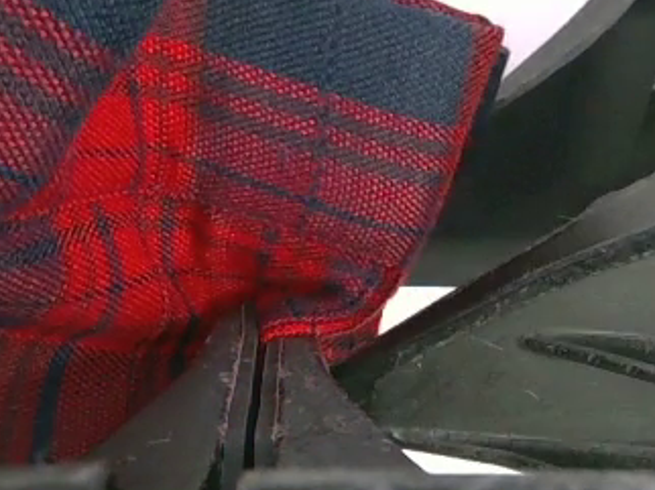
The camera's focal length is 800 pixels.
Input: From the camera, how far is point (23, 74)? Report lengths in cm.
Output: Point (23, 74) sits about 10.9 centimetres away.
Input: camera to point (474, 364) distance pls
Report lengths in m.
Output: Its depth is about 0.119 metres.
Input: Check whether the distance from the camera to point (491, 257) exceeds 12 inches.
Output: no
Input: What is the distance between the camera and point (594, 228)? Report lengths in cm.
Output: About 11.0 centimetres.
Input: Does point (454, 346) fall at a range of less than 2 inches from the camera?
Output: no
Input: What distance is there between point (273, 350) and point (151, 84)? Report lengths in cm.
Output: 4.6 centimetres
